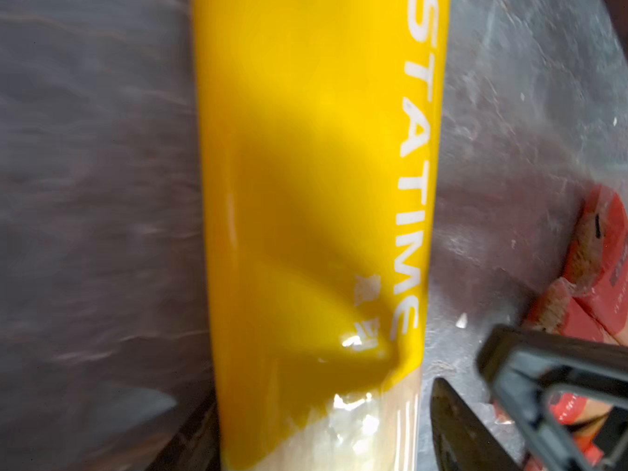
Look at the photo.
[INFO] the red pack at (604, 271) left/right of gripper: Right.
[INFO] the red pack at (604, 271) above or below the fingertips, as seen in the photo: Above.
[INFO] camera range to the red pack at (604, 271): 22.6 cm.
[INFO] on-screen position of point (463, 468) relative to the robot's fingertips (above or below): Below.
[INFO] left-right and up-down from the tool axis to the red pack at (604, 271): 19.8 cm right and 4.6 cm down.
